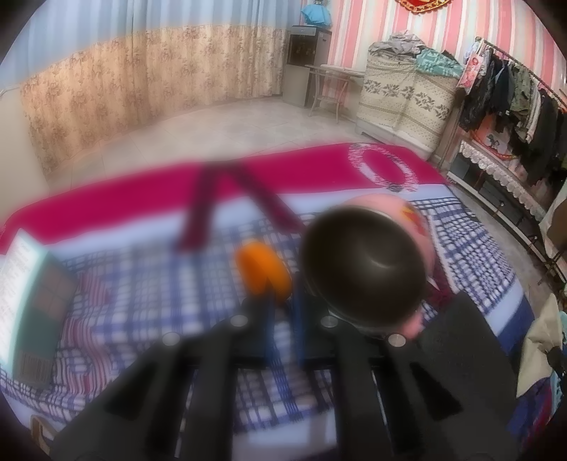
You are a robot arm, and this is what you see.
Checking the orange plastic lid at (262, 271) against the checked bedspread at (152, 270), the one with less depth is the orange plastic lid.
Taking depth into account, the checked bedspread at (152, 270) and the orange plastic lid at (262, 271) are 85 mm apart.
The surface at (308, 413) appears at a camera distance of 90 mm.
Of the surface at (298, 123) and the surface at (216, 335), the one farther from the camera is the surface at (298, 123).
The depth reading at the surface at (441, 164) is 1573 mm.
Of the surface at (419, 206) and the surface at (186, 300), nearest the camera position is the surface at (186, 300).
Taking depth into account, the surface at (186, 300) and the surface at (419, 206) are 235 mm apart.
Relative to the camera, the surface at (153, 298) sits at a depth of 118 mm.
